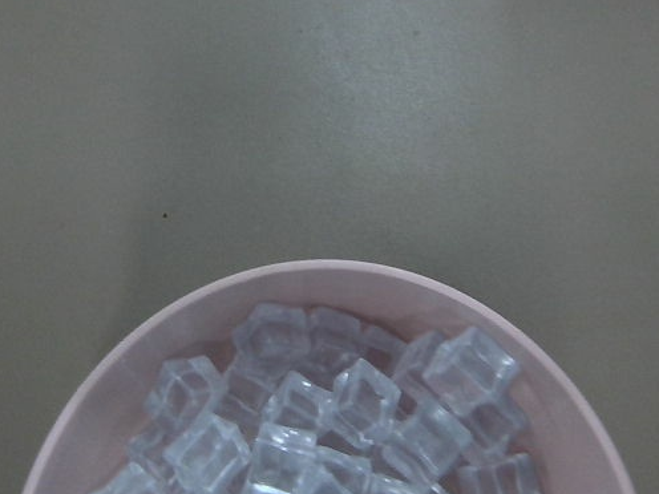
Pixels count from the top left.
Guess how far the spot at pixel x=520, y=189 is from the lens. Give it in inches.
12.8 in

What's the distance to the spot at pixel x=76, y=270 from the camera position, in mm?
320 mm

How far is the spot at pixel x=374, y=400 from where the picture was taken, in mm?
239 mm

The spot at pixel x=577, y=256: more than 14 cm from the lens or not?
Yes

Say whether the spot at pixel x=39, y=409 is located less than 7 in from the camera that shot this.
No

